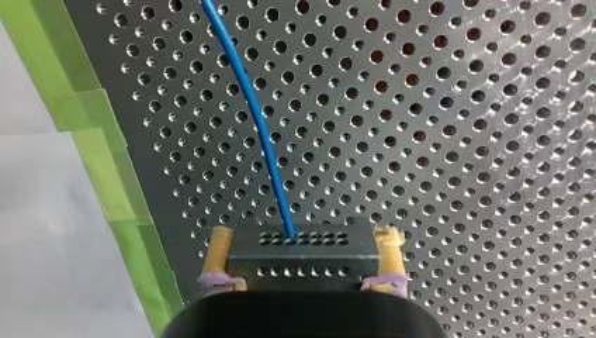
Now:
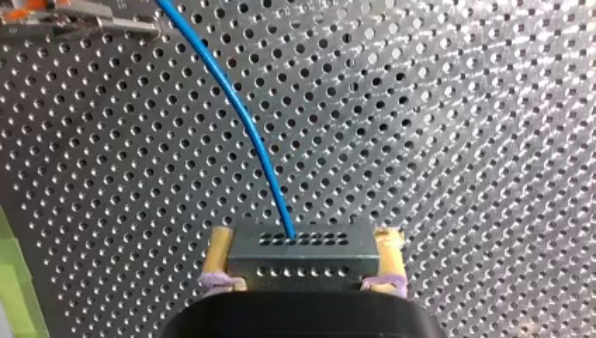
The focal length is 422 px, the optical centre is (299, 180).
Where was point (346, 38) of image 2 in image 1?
out of view
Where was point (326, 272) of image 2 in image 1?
moved
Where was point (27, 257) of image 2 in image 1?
[121, 117]
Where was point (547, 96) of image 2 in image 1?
out of view
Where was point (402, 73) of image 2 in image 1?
out of view
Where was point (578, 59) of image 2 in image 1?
out of view
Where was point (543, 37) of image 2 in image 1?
out of view
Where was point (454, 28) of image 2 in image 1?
out of view
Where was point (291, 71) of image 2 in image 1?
out of view
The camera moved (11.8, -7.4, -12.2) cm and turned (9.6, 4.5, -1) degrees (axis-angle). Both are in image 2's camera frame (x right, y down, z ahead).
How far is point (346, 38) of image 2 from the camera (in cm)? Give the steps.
Same point in image 1: out of view, so can't triangulate
Depth by eye ≈ 36.1 cm
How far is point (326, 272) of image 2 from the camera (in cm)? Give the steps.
Same point in image 1: it moved, so can't triangulate
Depth by eye ≈ 11.4 cm
